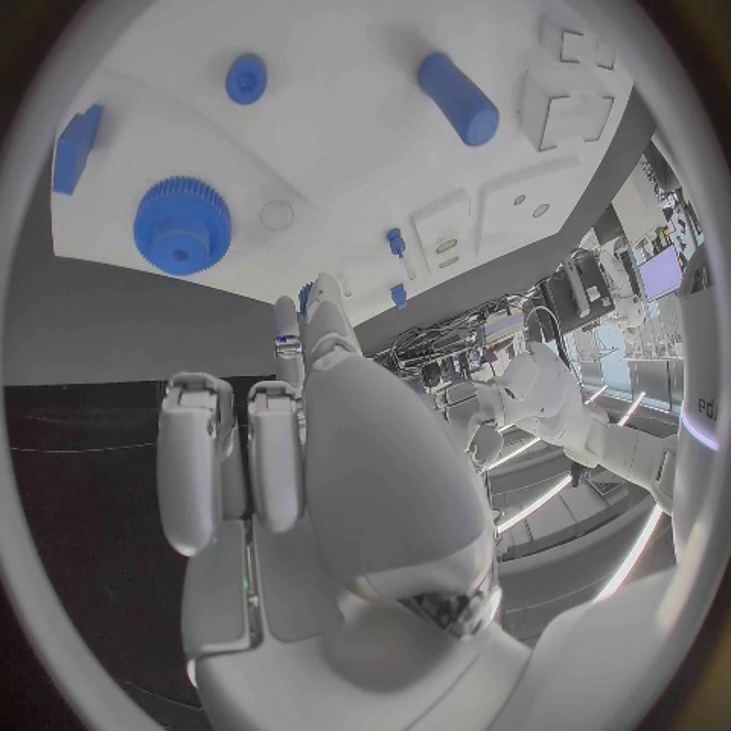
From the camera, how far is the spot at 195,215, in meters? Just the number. 0.077
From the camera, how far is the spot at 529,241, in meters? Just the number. 0.218
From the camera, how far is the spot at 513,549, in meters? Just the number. 2.152
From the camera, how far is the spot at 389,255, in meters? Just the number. 0.199
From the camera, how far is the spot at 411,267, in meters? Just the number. 0.217
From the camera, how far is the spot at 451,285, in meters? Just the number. 0.327
